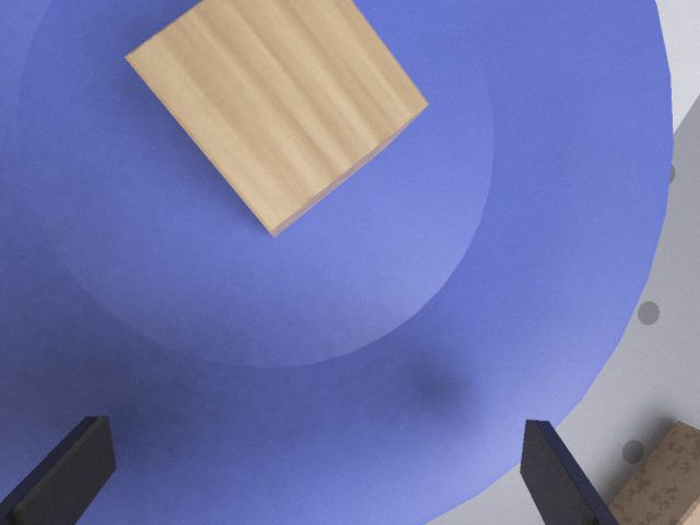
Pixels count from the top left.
distance from the block located at <280, 95> to point <570, 93> is roughly 0.093 m
The block located at <280, 95> has a depth from the camera of 0.087 m.
Measured from the camera, the plate located at <354, 300> is 0.133 m away.
